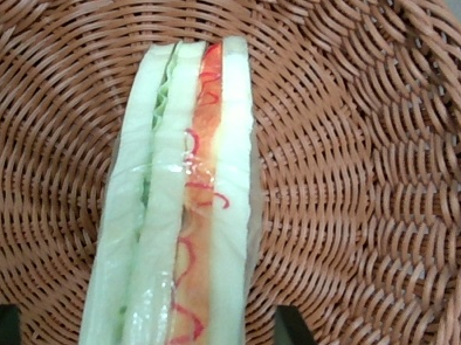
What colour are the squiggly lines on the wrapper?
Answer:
Red or pinkish red
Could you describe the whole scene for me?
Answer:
A long sandwich-like item in clear wrapping lies in a brown woven basket. It has pale outer layers with a green strip and an orange-red strip between them, and red squiggles run along it. Two dark tips, probably the gripper's, show at the bottom edge of the view.
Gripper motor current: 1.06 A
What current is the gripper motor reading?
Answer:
1.06 A
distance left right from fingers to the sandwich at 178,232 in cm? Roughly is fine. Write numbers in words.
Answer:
right one centimetre
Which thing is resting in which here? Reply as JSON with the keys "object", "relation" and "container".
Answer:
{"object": "wrapped sandwich", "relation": "in", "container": "woven basket"}
